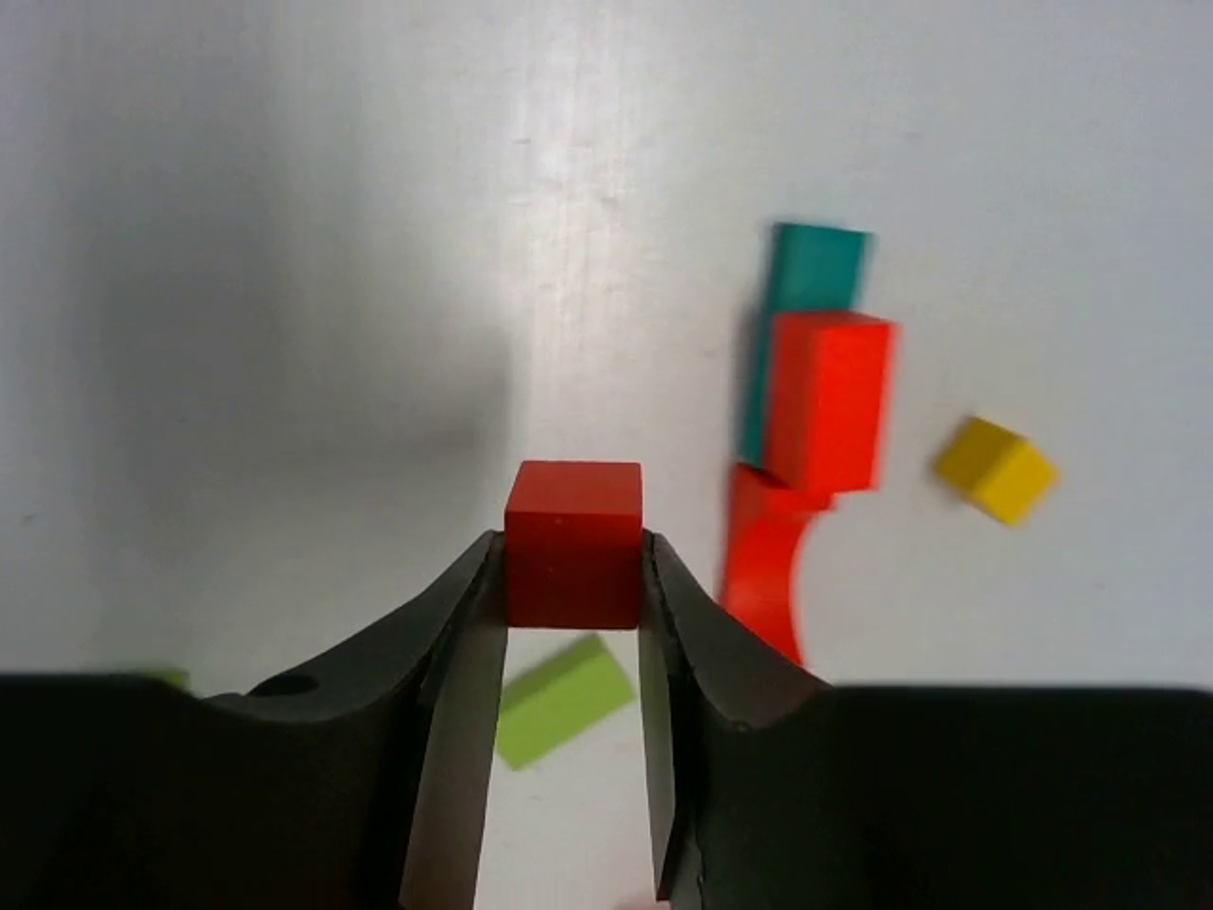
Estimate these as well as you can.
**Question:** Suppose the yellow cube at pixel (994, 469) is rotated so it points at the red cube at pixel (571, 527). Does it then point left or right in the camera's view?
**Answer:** Left

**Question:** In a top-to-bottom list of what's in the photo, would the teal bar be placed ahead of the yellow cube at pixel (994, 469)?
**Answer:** Yes

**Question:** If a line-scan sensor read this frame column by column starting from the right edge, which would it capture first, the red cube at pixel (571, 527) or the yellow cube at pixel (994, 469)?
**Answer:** The yellow cube

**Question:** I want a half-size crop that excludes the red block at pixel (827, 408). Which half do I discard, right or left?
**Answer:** Right

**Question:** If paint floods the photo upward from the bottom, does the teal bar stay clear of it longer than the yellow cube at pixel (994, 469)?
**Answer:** Yes

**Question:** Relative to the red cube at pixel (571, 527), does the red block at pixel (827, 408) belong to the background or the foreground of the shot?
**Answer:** The background

